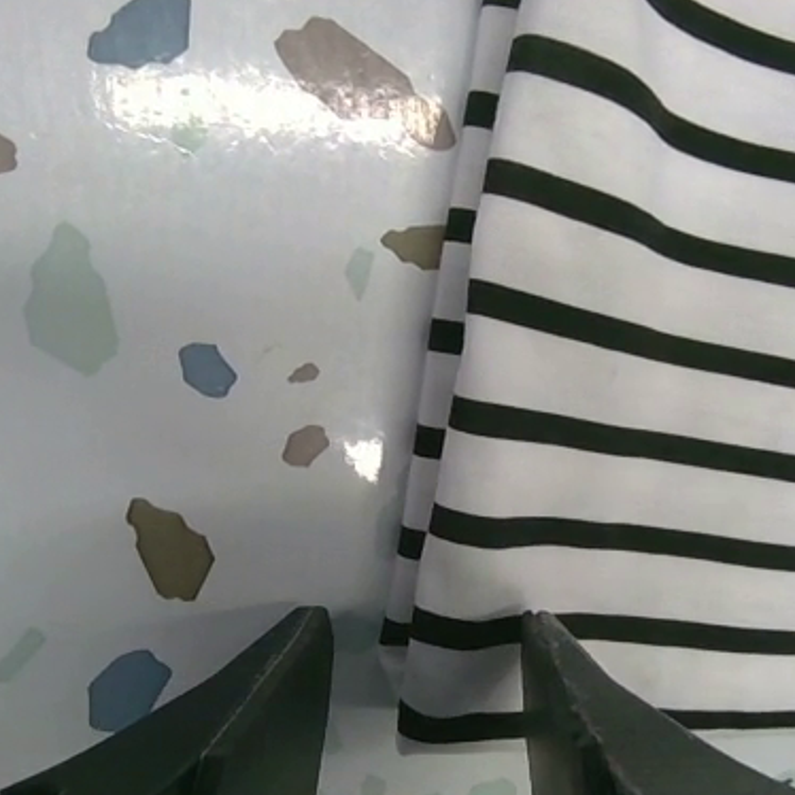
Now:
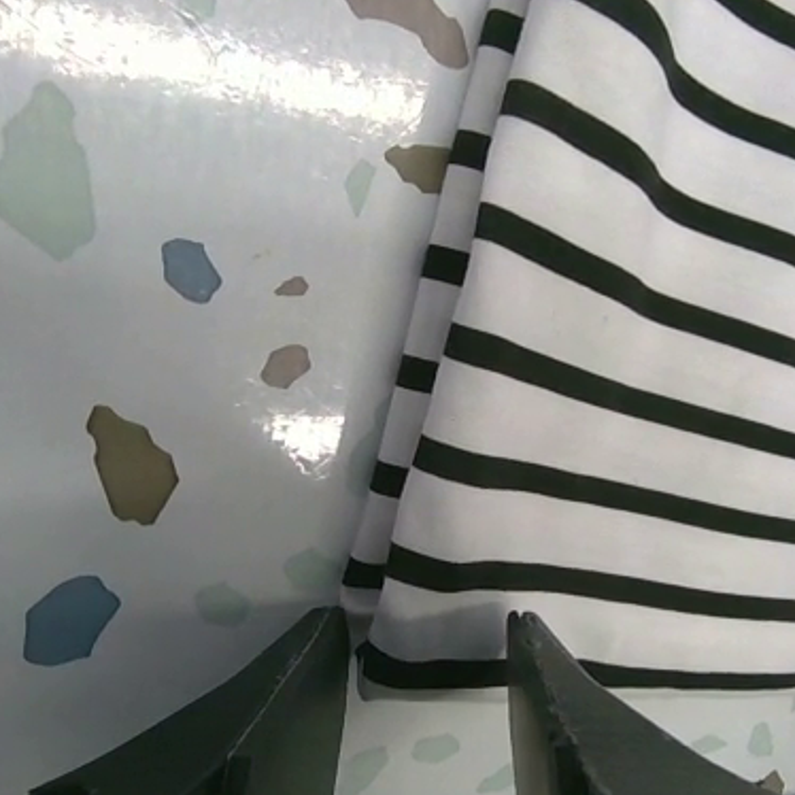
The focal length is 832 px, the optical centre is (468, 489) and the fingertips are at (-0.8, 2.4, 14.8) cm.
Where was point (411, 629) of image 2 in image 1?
[441, 686]
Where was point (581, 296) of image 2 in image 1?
[585, 353]
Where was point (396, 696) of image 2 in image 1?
[436, 750]
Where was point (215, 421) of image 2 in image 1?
[243, 503]
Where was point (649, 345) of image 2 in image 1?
[666, 390]
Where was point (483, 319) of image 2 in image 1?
[483, 389]
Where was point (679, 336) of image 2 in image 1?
[699, 378]
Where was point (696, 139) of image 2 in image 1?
[698, 181]
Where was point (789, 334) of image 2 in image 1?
out of view
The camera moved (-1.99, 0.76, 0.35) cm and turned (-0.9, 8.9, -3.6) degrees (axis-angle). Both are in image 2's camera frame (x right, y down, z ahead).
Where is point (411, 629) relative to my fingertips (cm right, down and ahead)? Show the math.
Same point in image 1: (441, 686)
Lens distortion: small
Corrected for the turn = (441, 686) rotated by (0.9, -8.9, 3.6) degrees = (298, 670)
Parallax in x = 298 - 411 = -113 px
Pixels from centre = 298 - 468 = -170 px
Depth = (focal length × move right - pixels from centre × move ahead) / parallax = (832 × (-1.99) - (-170) × 0.35) / (-113) = (-1655.68 - (-59.5)) / (-113) = -1596.18 / (-113) = 14.1 cm
Right of the camera = (x - centre x) × depth / focal length = (411 - 468) × 14.1 / 832 = -1.0 cm
Down from the camera = (y - centre y) × depth / focal length = (629 - 489) × 14.1 / 832 = 2.4 cm
From the fingertips = (right, down, depth) - fingertips = (-1.0, 2.4, 14.1) - (-0.8, 2.4, 14.8) = (-0.2, 0.0, -0.7) cm
Between the fingers? yes
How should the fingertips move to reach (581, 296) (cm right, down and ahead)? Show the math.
Same point in image 1: (585, 353)
Lens distortion: small
Corrected for the turn = (585, 353) rotated by (0.9, -8.9, 3.6) degrees = (464, 345)
Parallax in x = 464 - 581 = -117 px
Pixels from centre = 464 - 468 = -4 px
Depth = (focal length × move right - pixels from centre × move ahead) / parallax = (832 × (-1.99) - (-4) × 0.35) / (-117) = (-1655.68 - (-1.4)) / (-117) = -1654.28 / (-117) = 14.1 cm
Right of the camera = (x - centre x) × depth / focal length = (581 - 468) × 14.1 / 832 = 1.9 cm
Down from the camera = (y - centre y) × depth / focal length = (296 - 489) × 14.1 / 832 = -3.3 cm
From the fingertips = (right, down, depth) - fingertips = (1.9, -3.3, 14.1) - (-0.8, 2.4, 14.8) = (2.7, -5.7, -0.7) cm
Between the fingers? no
